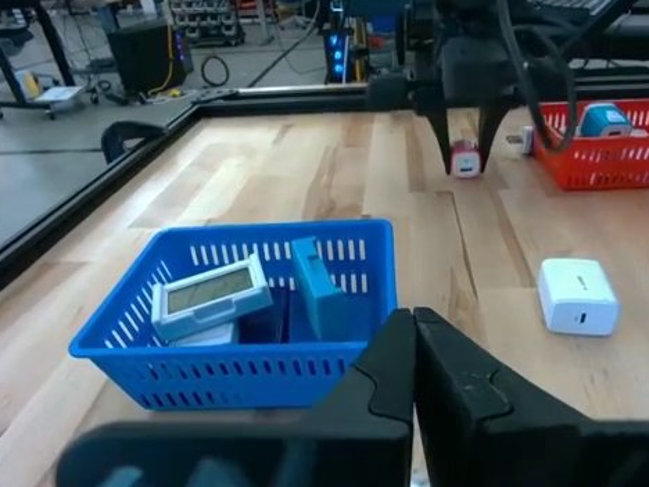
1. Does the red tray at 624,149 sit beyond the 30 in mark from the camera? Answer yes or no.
no
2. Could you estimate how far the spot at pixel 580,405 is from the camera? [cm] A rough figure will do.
22 cm
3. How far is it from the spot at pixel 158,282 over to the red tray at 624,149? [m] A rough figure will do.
0.39 m
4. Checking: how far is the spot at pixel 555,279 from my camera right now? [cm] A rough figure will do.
27 cm
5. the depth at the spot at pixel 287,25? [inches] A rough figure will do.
200 in
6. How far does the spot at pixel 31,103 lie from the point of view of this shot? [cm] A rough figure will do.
368 cm
